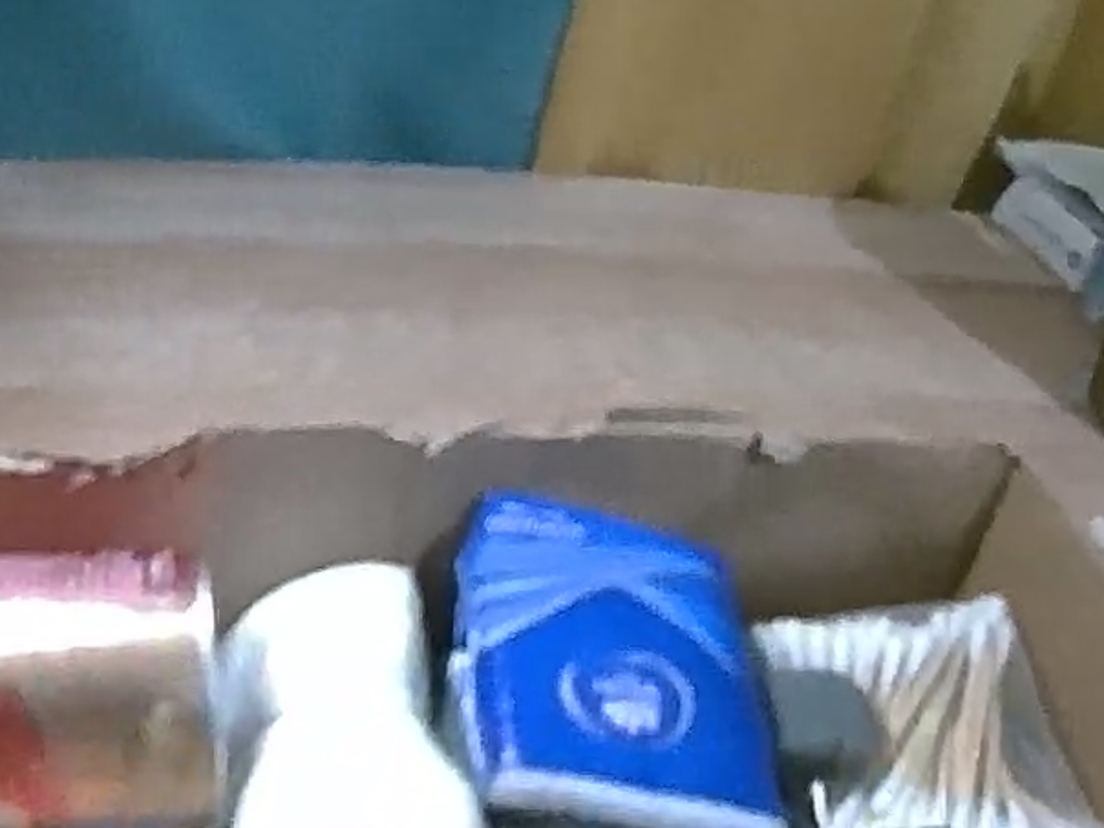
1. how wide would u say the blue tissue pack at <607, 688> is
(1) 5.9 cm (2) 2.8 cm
(1) 5.9 cm
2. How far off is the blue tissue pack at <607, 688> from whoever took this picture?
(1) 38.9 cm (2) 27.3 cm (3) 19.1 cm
(3) 19.1 cm
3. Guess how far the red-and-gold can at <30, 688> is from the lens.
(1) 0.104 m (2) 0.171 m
(2) 0.171 m
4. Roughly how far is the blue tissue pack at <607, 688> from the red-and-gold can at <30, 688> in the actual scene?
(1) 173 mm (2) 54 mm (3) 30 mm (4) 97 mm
(4) 97 mm
